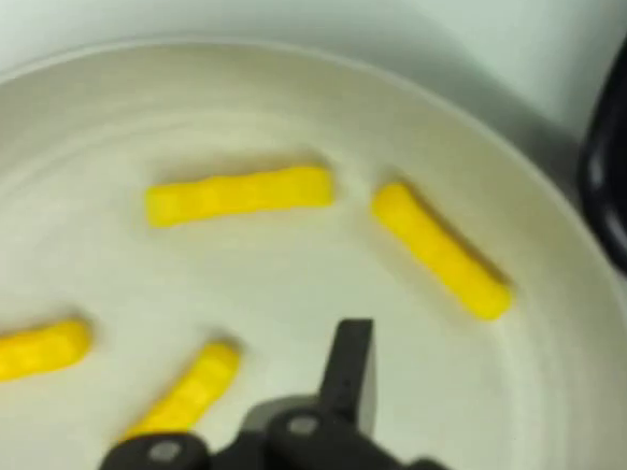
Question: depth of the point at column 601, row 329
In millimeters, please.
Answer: 227 millimeters

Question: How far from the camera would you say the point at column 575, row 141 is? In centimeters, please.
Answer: 24.5 centimeters

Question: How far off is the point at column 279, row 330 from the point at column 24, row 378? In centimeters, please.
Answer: 7.7 centimeters

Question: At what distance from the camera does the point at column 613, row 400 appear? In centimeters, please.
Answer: 23.2 centimeters

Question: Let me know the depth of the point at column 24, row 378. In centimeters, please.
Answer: 25.3 centimeters

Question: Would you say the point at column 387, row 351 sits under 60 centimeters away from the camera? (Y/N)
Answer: Y

